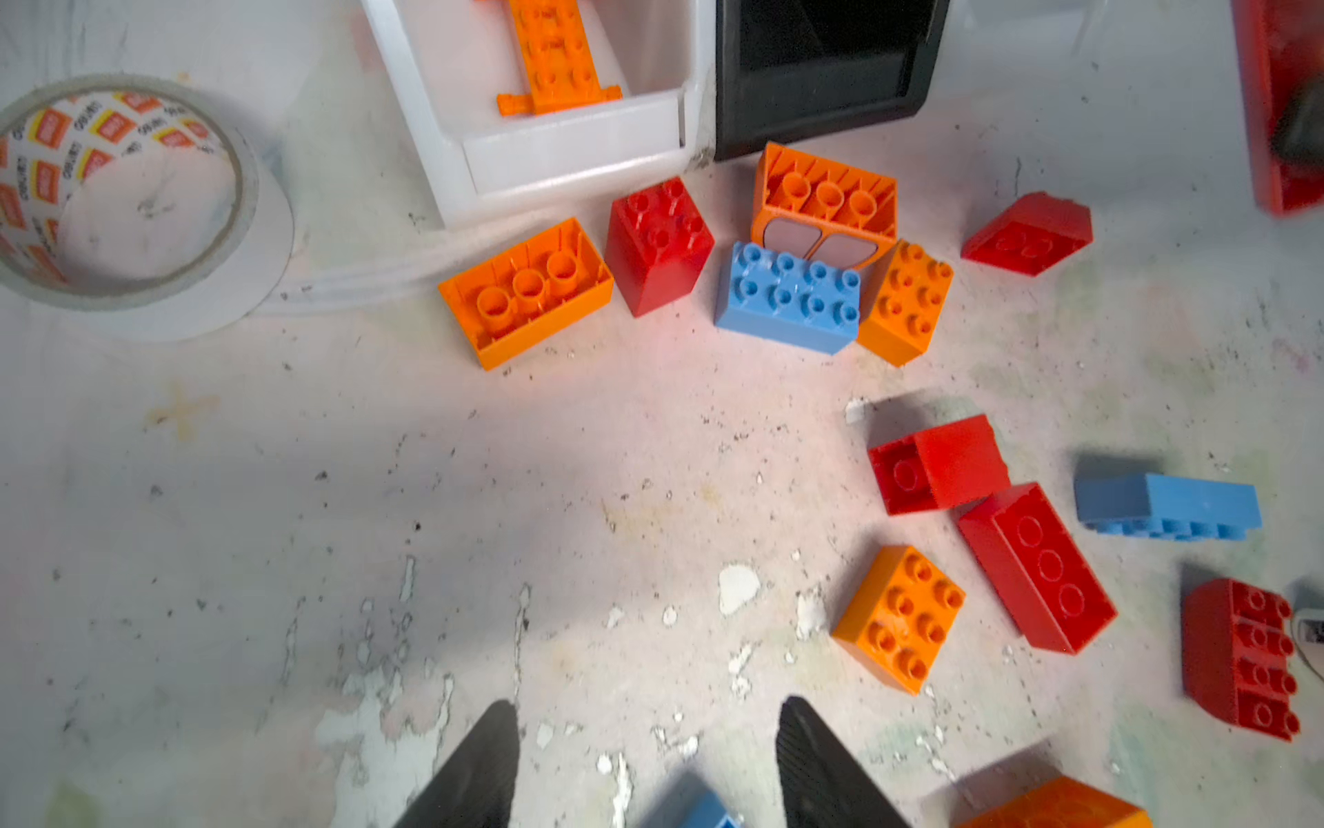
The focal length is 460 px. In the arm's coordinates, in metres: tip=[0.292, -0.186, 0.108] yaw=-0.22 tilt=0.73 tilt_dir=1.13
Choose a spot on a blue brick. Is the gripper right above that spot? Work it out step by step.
Blue brick: at (788, 300)
Spot straight below the gripper: (600, 637)
Offset right in the image ~ 0.080 m
Offset up in the image ~ 0.135 m
Image right, in the arm's axes = (cos(yaw), sin(yaw)) = (cos(-0.22), sin(-0.22)) = (0.976, -0.218)
Image up, in the arm's axes = (-sin(yaw), cos(yaw)) = (0.218, 0.976)
Move = offset right * image right + offset up * image up = 0.080 * (0.976, -0.218) + 0.135 * (0.218, 0.976) = (0.108, 0.114) m
Goal = tip + move = (0.292, -0.186) + (0.108, 0.114) = (0.400, -0.072) m
Length of the move = sqrt(0.108**2 + 0.114**2) = 0.157 m
Lined up (within 0.02 m)? 0.157 >= 0.02, so no
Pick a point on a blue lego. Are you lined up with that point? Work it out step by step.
Blue lego: at (1165, 507)
Spot straight below the gripper: (600, 637)
Offset right in the image ~ 0.254 m
Offset up in the image ~ 0.050 m
Image right, in the arm's axes = (cos(yaw), sin(yaw)) = (cos(-0.22), sin(-0.22)) = (0.976, -0.218)
Image up, in the arm's axes = (-sin(yaw), cos(yaw)) = (0.218, 0.976)
Move = offset right * image right + offset up * image up = 0.254 * (0.976, -0.218) + 0.050 * (0.218, 0.976) = (0.259, -0.007) m
Goal = tip + move = (0.292, -0.186) + (0.259, -0.007) = (0.551, -0.193) m
Length of the move = sqrt(0.259**2 + (-0.007)**2) = 0.259 m
Lined up (within 0.02 m)? 0.259 >= 0.02, so no
